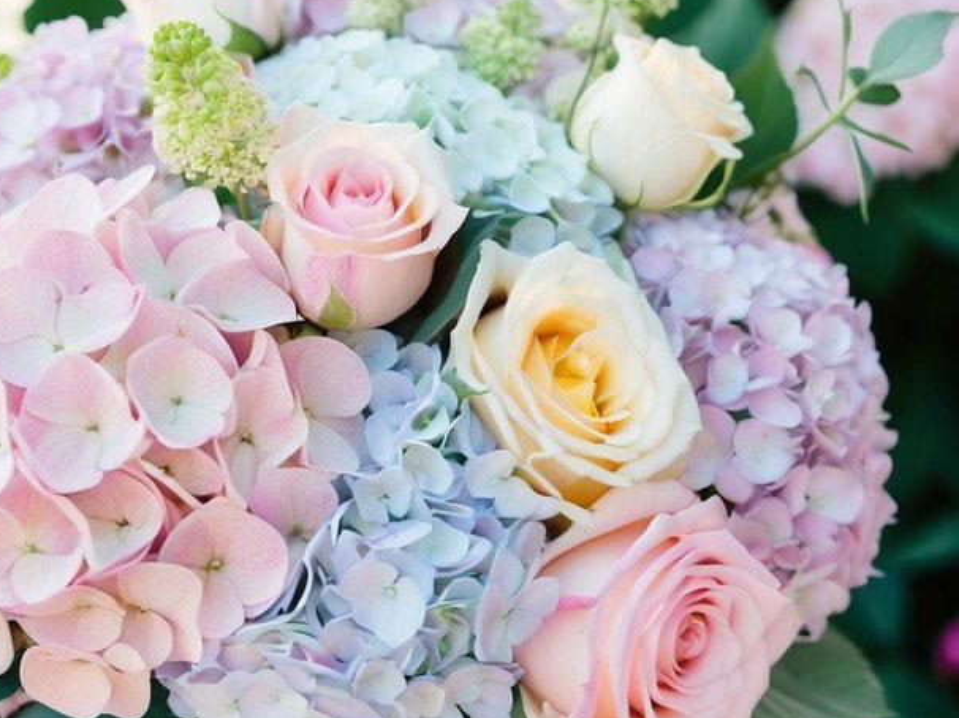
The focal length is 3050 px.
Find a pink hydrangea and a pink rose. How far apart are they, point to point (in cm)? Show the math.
Pink hydrangea: at (92, 440), depth ≈ 73.5 cm
Pink rose: at (649, 642), depth ≈ 74.8 cm
Gap in the image plane ≈ 14.5 cm
Depth gap = 74.8 - 73.5 = 1.3 cm
Total distance = √(gap in the image plane² + depth gap²) = √(14.5² + 1.3²) = 14.6 cm
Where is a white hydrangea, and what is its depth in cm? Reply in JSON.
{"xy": [453, 120], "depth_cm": 82.1}
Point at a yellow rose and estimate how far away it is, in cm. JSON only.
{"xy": [573, 375], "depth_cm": 77.1}
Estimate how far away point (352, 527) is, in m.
0.76
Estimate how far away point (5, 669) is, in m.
0.77
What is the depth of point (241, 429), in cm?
75.3
